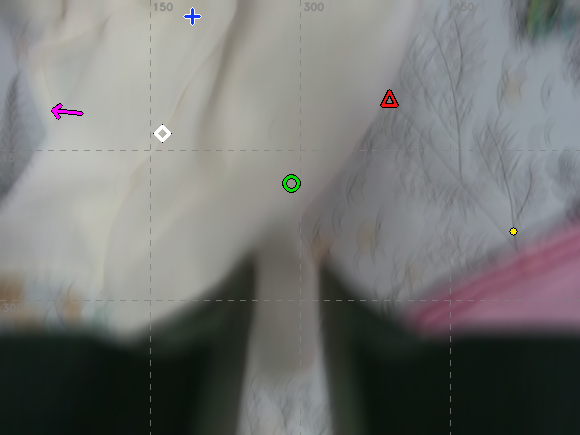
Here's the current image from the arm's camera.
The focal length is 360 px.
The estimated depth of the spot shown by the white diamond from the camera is 18.4 centimetres.
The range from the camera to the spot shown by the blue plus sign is 17.3 centimetres.
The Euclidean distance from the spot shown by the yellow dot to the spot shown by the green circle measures 11.3 centimetres.
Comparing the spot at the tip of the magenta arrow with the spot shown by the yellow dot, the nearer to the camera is the spot shown by the yellow dot.
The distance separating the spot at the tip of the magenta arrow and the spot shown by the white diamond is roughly 7.8 centimetres.
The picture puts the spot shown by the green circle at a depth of 17.5 centimetres.
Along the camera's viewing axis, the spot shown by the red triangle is 17.2 centimetres out.
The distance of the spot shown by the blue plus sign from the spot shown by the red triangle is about 10.4 centimetres.
